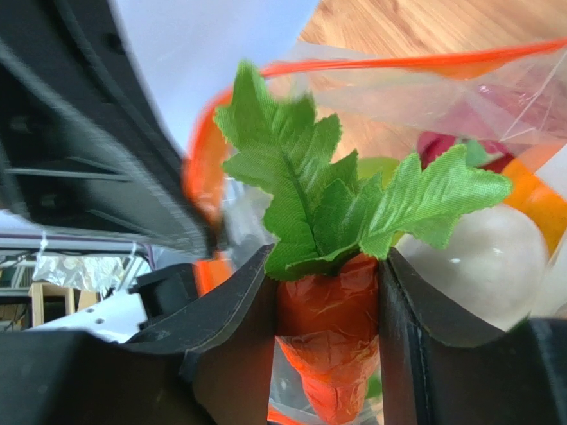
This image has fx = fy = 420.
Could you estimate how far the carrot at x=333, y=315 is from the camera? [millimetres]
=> 120 mm
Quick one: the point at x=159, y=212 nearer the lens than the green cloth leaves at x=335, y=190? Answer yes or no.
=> no
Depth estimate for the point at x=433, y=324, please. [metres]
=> 0.077 m
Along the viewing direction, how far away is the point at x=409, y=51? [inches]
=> 14.7 in
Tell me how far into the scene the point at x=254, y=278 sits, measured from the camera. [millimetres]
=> 112 mm
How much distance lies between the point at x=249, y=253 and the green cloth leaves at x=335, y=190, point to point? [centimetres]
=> 4.5 cm
